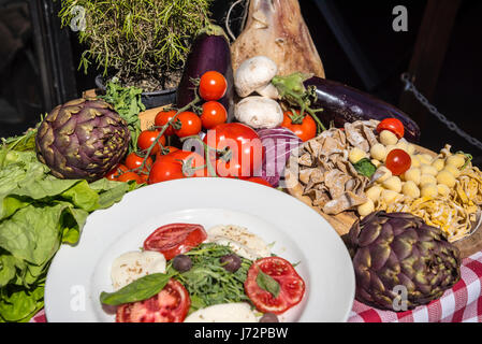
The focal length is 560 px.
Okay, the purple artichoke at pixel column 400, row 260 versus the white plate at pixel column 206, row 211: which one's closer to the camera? The purple artichoke
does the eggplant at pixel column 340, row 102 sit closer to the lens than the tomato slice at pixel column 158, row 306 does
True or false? False
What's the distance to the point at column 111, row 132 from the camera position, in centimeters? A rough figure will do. 60 cm
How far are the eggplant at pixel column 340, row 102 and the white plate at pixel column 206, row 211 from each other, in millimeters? 332 mm
